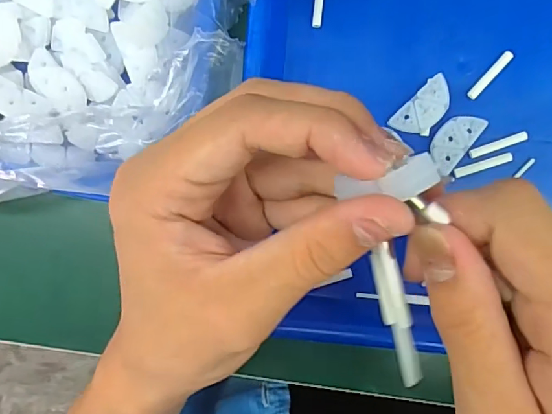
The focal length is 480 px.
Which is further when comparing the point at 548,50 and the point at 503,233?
the point at 548,50

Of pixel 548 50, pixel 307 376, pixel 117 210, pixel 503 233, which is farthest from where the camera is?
pixel 307 376

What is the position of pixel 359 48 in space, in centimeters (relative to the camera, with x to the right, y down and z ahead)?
(5.1, -9.6, 28.6)

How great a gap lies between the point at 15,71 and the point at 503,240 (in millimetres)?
294

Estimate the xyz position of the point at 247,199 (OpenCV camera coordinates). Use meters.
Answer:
(-0.010, -0.003, 0.184)

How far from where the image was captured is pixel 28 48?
0.29 meters

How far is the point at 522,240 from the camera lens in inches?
5.05

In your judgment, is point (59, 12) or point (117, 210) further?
point (59, 12)

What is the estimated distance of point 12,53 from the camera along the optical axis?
0.954ft

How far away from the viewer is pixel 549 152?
0.881ft

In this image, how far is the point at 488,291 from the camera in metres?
0.14

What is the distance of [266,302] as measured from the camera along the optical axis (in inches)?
5.62

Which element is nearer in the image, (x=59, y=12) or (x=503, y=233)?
(x=503, y=233)

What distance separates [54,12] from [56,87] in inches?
1.78

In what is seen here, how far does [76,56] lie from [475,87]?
0.24 m

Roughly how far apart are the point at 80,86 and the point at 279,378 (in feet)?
0.72

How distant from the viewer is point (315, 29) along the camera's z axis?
28.6 cm

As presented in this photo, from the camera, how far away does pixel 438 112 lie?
0.875 feet

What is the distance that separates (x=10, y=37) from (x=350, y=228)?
25.7 cm

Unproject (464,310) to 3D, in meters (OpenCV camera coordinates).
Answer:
(0.055, 0.030, 0.137)

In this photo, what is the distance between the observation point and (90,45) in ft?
0.95

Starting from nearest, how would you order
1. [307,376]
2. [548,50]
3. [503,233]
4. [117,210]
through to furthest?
[503,233]
[117,210]
[548,50]
[307,376]

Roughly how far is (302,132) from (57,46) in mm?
220
